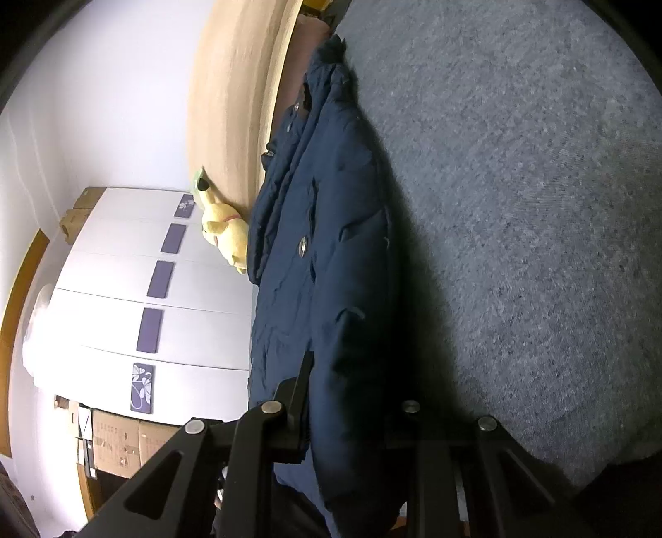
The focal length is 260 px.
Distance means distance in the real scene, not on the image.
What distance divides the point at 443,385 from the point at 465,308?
3.0 cm

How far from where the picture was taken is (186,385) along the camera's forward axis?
1.288 metres

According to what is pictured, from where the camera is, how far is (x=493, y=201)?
67mm

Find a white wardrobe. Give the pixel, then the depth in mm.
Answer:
(124, 298), 1334 mm

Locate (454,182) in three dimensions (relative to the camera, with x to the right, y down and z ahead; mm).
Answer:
(48, -43, 85)

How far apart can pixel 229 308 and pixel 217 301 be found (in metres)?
0.102

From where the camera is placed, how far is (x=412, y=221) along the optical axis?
11.1cm

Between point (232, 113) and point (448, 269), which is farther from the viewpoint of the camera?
point (232, 113)

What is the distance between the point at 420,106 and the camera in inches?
4.06

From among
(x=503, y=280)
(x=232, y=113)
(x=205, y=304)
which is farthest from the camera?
(x=205, y=304)

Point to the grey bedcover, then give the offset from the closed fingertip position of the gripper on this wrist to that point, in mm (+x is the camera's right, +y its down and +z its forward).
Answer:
(517, 207), offset (54, -61, -72)

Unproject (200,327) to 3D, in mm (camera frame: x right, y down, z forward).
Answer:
(-868, 234, 1508)

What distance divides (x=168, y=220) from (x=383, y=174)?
2.242 meters

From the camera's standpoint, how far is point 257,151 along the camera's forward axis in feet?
2.353

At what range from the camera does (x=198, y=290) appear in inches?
63.92

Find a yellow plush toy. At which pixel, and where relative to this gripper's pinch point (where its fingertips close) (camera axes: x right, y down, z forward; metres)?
[226,236], offset (-0.371, -0.229, 0.687)

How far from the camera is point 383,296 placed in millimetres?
103

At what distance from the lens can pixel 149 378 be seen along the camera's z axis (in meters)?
1.189

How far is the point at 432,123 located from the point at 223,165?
2.855 ft

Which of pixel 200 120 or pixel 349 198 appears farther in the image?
pixel 200 120
